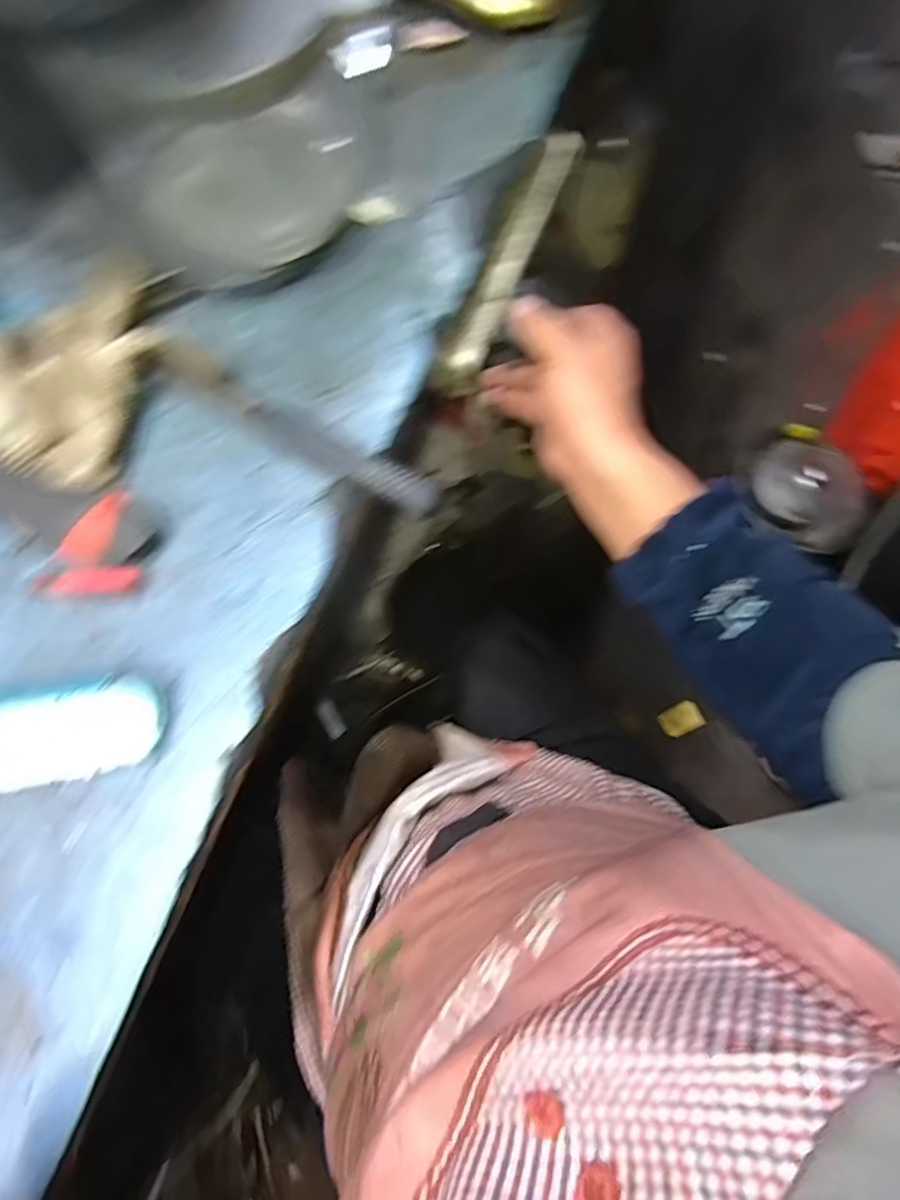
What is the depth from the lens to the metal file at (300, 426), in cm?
36.7
